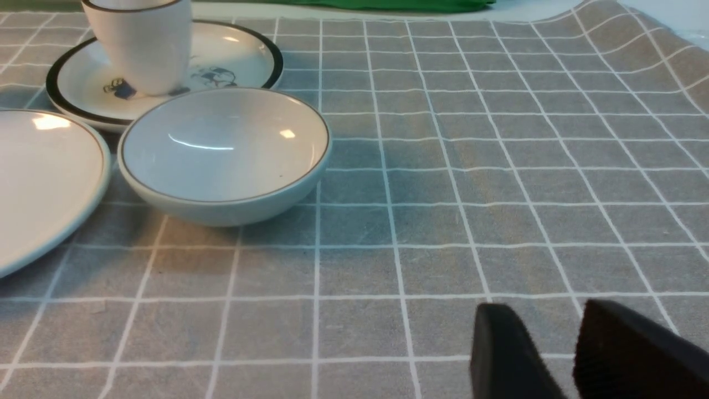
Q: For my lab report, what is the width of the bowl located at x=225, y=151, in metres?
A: It measures about 0.124 metres.
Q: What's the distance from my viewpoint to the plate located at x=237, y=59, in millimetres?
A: Approximately 480 millimetres.
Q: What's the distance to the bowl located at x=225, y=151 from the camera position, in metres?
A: About 0.362 metres.
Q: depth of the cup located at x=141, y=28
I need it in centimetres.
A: 37.2 centimetres, roughly.
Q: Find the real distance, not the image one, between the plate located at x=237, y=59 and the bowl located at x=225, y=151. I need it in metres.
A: My estimate is 0.157 metres.
